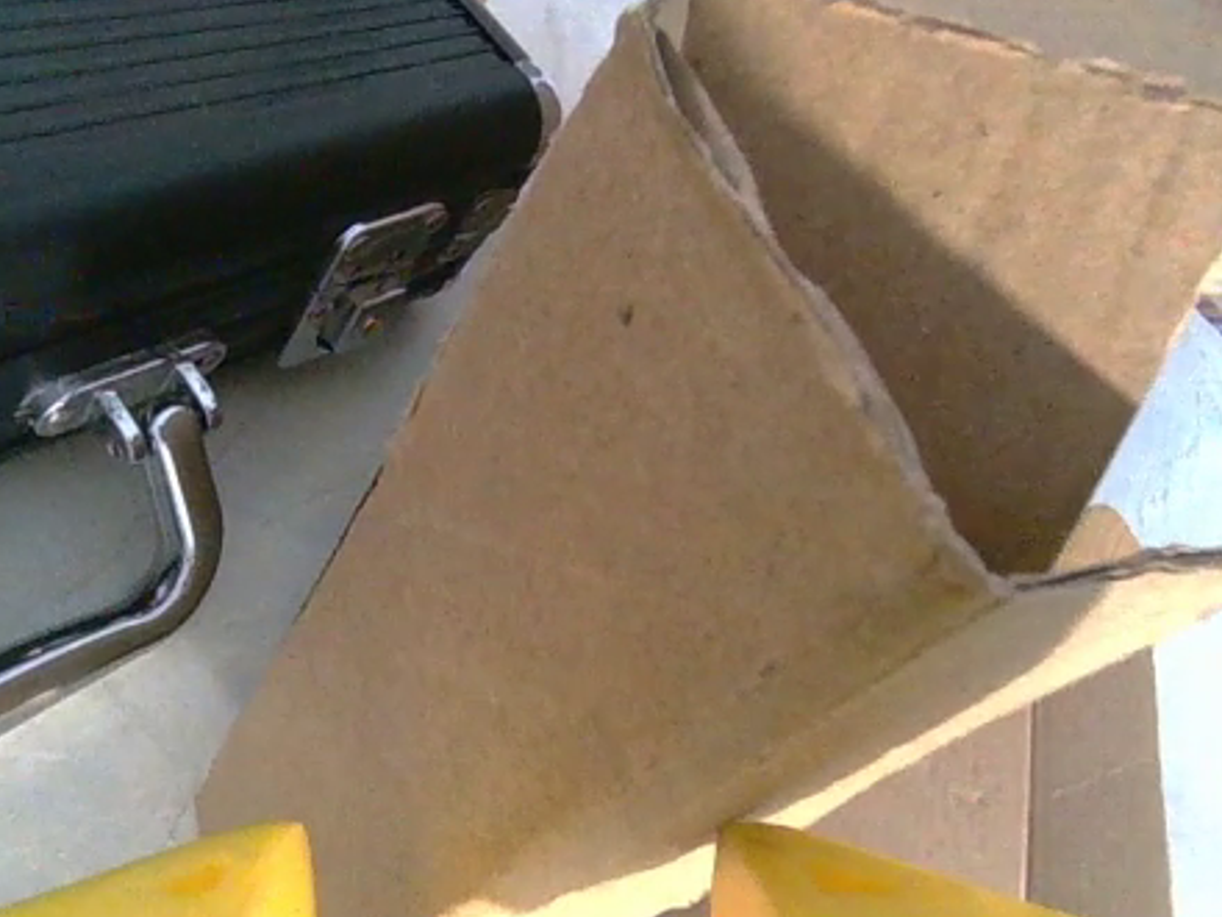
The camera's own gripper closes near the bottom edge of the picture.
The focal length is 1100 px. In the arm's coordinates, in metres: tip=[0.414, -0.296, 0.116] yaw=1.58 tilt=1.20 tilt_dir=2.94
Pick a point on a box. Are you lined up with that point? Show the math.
Box: at (801, 359)
Where the gripper would land if it went straight down: (515, 886)
Error right in the picture ≈ -0.008 m (measured in the arm's xy plane; from this camera angle, the point appears right of the landing spot)
Error up in the picture ≈ 0.014 m
Picture right, in the arm's axes = (cos(yaw), sin(yaw)) = (cos(1.58), sin(1.58)) = (-0.009, 1.000)
Picture up, in the arm's axes = (-sin(yaw), cos(yaw)) = (-1.000, -0.009)
Move = error right · picture right + error up · picture up = -0.008 · (-0.009, 1.000) + 0.014 · (-1.000, -0.009) = (-0.014, -0.008) m
New position = tip + move = (0.414, -0.296) + (-0.014, -0.008) = (0.400, -0.304) m
Length of the move = √((-0.014)² + (-0.008)²) = 0.016 m
Lined up (within 0.02 m)? 0.016 < 0.02, so yes
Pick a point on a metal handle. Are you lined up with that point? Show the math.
Metal handle: at (190, 532)
Where the gripper would land if it went straight down: (515, 886)
Error right in the picture ≈ -0.022 m
Error up in the picture ≈ 0.076 m
Picture right, in the arm's axes = (cos(yaw), sin(yaw)) = (cos(1.58), sin(1.58)) = (-0.009, 1.000)
Picture up, in the arm's axes = (-sin(yaw), cos(yaw)) = (-1.000, -0.009)
Move = error right · picture right + error up · picture up = -0.022 · (-0.009, 1.000) + 0.076 · (-1.000, -0.009) = (-0.076, -0.023) m
New position = tip + move = (0.414, -0.296) + (-0.076, -0.023) = (0.338, -0.319) m
Length of the move = √((-0.076)² + (-0.023)²) = 0.079 m
Lined up (within 0.02 m)? 0.079 ≥ 0.02, so no
